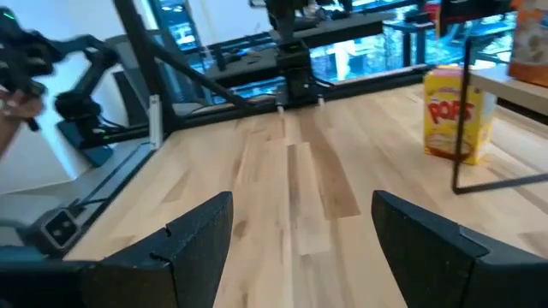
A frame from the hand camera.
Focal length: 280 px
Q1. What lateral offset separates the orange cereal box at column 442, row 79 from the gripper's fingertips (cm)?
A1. right: 20.3cm

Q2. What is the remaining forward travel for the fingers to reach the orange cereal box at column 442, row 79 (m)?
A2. approximately 0.278m

